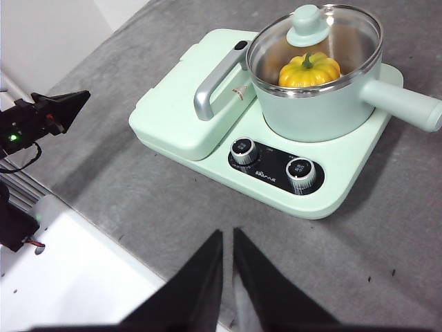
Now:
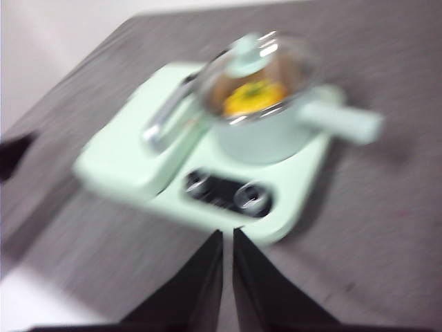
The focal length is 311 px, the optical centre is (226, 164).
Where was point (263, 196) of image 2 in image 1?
[309, 174]
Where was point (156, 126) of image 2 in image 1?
[206, 90]
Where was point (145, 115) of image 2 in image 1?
[195, 78]
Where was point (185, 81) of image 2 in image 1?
[240, 46]
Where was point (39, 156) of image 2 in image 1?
[90, 109]
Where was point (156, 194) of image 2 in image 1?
[202, 159]
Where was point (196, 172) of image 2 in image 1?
[243, 142]
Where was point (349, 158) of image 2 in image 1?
[405, 142]
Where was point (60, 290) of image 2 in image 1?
[107, 237]
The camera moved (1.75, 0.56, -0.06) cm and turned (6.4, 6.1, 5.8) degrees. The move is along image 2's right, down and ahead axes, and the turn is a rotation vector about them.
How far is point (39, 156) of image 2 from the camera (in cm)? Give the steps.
Match in image 1: (90, 109)
Lens distortion: small
With the camera's turn undone = (90, 109) rotated by (-6.4, -6.1, -5.8) degrees = (47, 158)
Parallax in x = 47 - 39 = 8 px, too small to triangulate
Depth by eye ≈ 68.9 cm
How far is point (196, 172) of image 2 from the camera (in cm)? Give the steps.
Match in image 1: (243, 142)
Lens distortion: small
With the camera's turn undone = (243, 142) rotated by (-6.4, -6.1, -5.8) degrees = (209, 177)
Parallax in x = 209 - 196 = 13 px
Pixels from centre = 209 - 226 = -17 px
Depth = (focal length · move right - pixels from centre · move ahead) / parallax = (311 · 1.75 - (-17) · (-0.06)) / 13 = (544.25 - 1.02) / 13 = 543.23 / 13 = 41.8 cm
